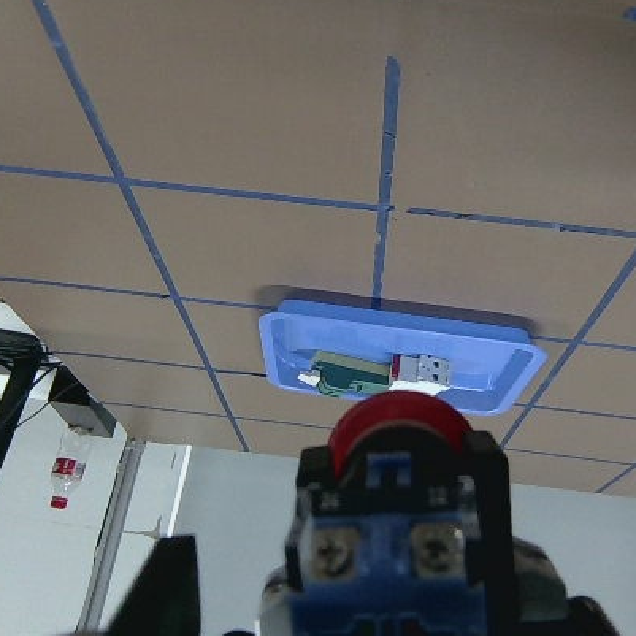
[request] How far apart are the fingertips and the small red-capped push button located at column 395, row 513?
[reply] 0.018m.
